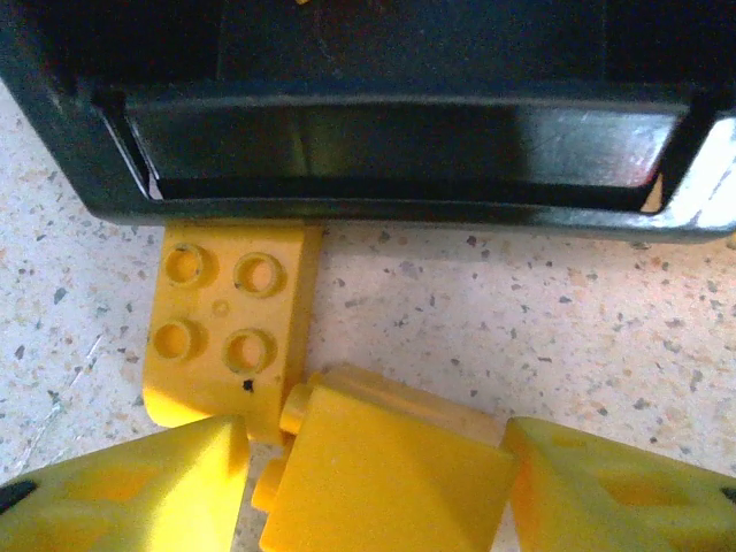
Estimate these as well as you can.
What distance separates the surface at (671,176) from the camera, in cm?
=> The camera is 7.1 centimeters from the surface at (671,176).
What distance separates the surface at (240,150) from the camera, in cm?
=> The camera is 7.8 centimeters from the surface at (240,150).
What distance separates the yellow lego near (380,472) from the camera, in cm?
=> The camera is 7.7 centimeters from the yellow lego near (380,472).
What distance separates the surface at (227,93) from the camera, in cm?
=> The camera is 7.3 centimeters from the surface at (227,93).
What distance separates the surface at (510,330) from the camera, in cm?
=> The camera is 10.9 centimeters from the surface at (510,330).
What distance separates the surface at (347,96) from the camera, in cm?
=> The camera is 7.1 centimeters from the surface at (347,96).
